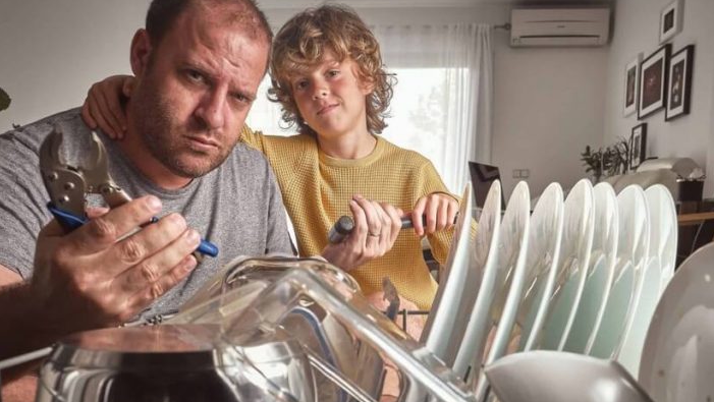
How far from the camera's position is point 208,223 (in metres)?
0.87

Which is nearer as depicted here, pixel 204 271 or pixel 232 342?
pixel 232 342

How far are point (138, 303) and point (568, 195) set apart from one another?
0.34 metres

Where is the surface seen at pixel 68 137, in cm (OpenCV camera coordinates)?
(-39, -8, 79)

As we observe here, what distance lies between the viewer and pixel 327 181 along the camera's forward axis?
1071 mm

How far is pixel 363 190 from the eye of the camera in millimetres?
1051

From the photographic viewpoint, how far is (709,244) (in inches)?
10.2

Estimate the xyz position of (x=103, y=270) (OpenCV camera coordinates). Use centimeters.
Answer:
(-14, 4, 33)

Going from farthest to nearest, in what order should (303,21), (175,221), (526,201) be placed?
(303,21)
(526,201)
(175,221)

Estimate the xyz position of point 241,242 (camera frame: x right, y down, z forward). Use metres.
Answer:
(-0.19, 0.07, 0.91)

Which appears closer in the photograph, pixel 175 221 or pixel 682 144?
pixel 175 221

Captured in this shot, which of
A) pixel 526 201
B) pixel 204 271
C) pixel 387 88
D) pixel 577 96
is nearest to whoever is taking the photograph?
pixel 526 201

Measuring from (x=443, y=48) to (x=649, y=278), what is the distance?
4.70 m

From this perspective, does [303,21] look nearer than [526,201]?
No

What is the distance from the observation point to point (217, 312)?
10.6 inches

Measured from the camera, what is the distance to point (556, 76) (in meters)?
4.78

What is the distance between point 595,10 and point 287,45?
4243 mm

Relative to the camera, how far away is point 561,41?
4.63 m

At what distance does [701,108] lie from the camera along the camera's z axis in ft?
9.63

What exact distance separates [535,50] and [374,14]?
1433mm

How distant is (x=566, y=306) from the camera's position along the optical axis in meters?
0.36

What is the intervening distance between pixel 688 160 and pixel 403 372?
302cm

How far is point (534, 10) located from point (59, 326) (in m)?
4.83
